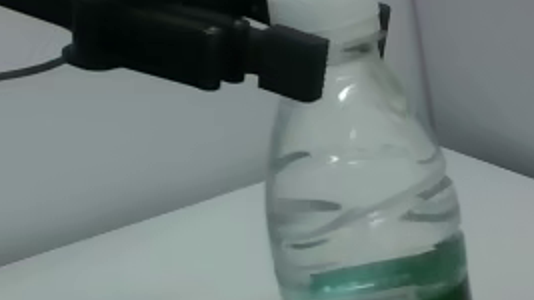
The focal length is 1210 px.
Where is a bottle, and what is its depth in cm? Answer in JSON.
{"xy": [363, 203], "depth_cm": 37.3}
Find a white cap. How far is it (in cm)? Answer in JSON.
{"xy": [337, 3], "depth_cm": 36.5}
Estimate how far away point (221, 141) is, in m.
0.879
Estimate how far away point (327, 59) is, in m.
0.357
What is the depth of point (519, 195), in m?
0.752
